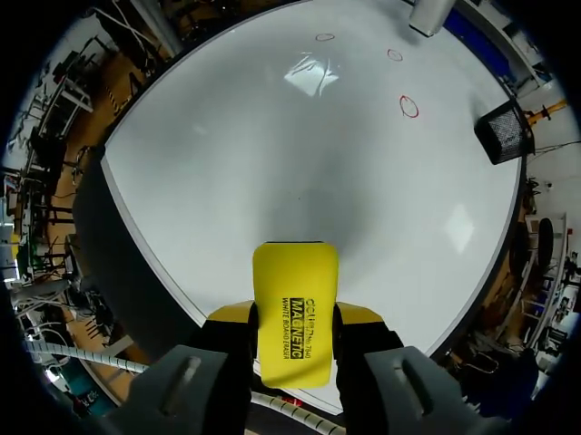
Q: Which is closest to the camera between the spot at <195, 236> and the yellow eraser near <294, 290>?
A: the yellow eraser near <294, 290>
Q: Taking depth into account, what's the distance between the spot at <320, 87> and the spot at <414, 294>? Measure in centimetres.
A: 25.8 cm
Q: The spot at <279, 118> is how far from the camera? Measure in centimetres.
A: 17.9 cm
